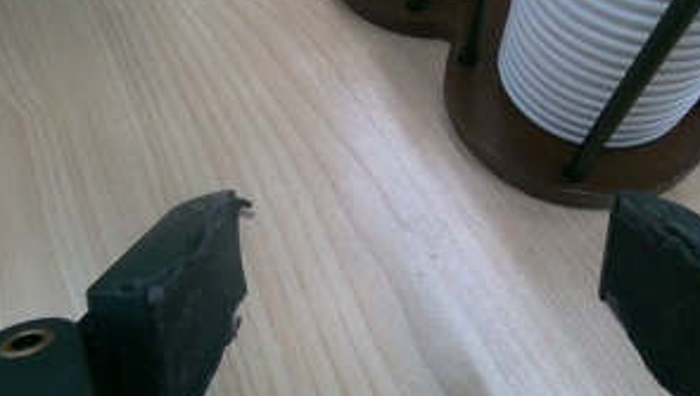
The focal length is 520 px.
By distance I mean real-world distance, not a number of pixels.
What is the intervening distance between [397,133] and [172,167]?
0.298 ft

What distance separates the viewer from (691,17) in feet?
0.36

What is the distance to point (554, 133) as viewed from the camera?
0.19 meters

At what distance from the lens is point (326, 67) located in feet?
0.74

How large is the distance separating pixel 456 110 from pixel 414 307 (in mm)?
78

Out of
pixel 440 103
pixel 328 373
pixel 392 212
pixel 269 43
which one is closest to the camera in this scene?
pixel 328 373

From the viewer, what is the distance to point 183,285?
0.07 meters

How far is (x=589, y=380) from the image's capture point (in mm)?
157

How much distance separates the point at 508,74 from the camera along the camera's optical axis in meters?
0.19

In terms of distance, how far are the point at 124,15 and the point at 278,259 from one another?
6.02 inches

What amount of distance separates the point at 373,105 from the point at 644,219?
14.3 cm

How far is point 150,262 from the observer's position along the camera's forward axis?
0.07m

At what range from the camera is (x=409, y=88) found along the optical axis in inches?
8.56

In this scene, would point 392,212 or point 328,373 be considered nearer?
point 328,373

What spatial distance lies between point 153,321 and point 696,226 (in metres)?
0.08

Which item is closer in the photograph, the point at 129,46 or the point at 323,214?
the point at 323,214

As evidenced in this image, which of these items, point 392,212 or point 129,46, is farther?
point 129,46

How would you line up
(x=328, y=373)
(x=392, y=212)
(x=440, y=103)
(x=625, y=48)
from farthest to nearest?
(x=440, y=103)
(x=392, y=212)
(x=328, y=373)
(x=625, y=48)

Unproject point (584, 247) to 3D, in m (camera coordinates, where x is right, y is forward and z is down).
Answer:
(0.083, 0.178, 0.018)

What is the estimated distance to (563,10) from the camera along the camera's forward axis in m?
0.15

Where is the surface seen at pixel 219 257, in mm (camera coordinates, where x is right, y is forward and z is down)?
(-21, 86, 10)

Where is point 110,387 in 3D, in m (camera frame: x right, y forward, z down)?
(-0.031, 0.069, 0.025)

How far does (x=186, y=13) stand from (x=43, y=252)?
126 mm
